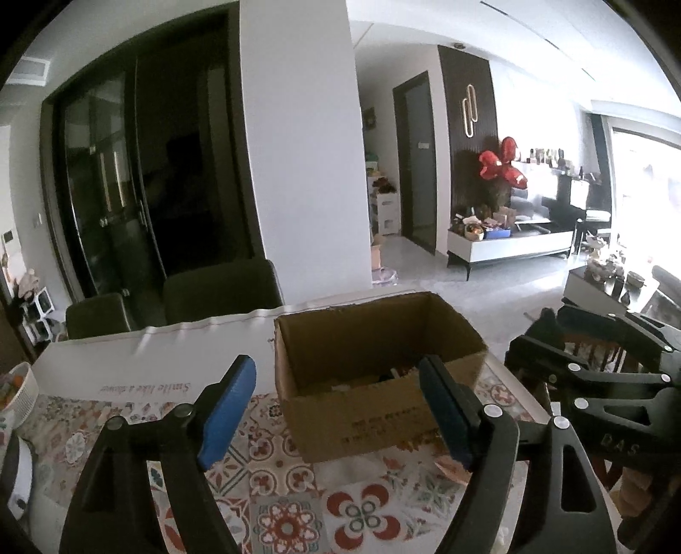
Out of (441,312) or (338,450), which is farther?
(441,312)

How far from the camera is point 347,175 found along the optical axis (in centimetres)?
127.4

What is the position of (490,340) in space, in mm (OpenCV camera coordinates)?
(1004, 332, 1490)

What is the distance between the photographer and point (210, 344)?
54.5 centimetres

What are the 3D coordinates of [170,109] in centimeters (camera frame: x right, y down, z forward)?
(-96.9, -104.1, 101.2)

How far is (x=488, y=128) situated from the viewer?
1.92 m

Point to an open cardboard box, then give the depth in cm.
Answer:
(383, 409), 25.0 cm

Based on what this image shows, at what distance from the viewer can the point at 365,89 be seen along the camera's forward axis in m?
3.06

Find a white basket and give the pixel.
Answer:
[17,388]

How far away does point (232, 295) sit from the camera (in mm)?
688

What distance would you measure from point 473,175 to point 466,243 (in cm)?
73.3

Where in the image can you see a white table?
[149, 358]

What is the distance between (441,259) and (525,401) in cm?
251.6

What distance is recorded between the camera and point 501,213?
2.16 m

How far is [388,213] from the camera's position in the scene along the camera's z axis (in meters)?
3.46

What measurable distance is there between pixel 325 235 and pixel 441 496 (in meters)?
1.30

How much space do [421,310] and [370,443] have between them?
0.20m

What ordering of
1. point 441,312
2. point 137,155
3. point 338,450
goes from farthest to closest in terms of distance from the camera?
point 137,155 → point 441,312 → point 338,450

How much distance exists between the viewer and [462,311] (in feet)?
5.92

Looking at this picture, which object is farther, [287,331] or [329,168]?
[329,168]
